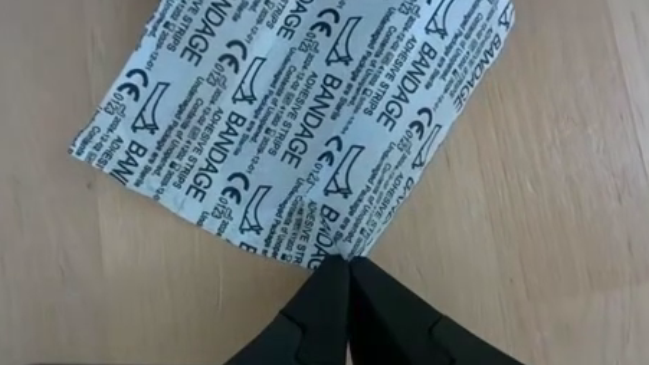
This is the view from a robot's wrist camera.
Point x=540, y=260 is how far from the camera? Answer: 0.117 m
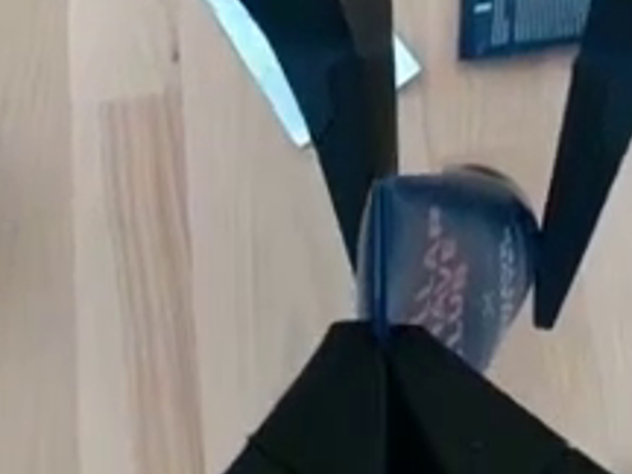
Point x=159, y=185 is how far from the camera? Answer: 0.371 m
